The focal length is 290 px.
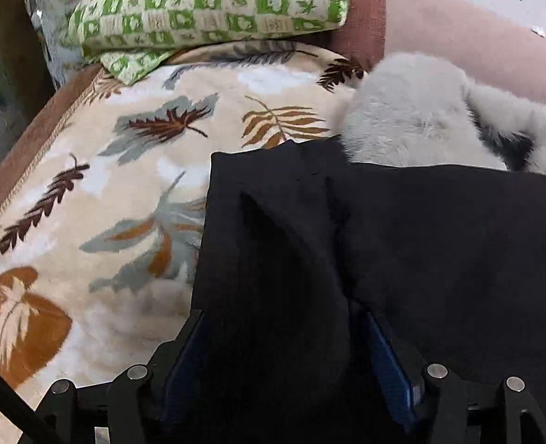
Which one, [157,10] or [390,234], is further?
[157,10]

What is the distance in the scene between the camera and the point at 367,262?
4.62 inches

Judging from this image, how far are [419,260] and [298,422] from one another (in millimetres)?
85

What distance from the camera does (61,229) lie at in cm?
21.5

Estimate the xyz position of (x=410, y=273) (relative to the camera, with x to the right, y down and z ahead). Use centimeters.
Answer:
(5.8, 2.1, 10.9)

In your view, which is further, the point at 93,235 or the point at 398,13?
the point at 398,13

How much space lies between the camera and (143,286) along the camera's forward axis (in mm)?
172

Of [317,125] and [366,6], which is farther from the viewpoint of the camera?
[366,6]

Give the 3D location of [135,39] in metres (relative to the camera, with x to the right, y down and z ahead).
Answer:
(-0.233, -0.308, 0.367)

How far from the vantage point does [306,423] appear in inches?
3.64

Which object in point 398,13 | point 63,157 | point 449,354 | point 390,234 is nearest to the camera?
point 449,354

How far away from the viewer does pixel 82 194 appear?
0.25 meters

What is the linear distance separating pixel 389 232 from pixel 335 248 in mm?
26

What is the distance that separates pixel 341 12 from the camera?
294 mm

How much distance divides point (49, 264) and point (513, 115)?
48.3 centimetres

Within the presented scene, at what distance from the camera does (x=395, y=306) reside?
104 mm

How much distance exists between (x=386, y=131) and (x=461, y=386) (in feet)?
0.62

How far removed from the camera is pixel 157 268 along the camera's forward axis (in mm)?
185

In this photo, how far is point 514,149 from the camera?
8.99 inches

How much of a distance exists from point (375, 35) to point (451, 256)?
41.6 cm

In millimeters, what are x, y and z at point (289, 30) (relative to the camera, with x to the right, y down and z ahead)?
(20, -273, 341)

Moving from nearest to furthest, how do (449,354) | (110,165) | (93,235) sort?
(449,354), (93,235), (110,165)

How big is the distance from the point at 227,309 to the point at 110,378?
0.09 m
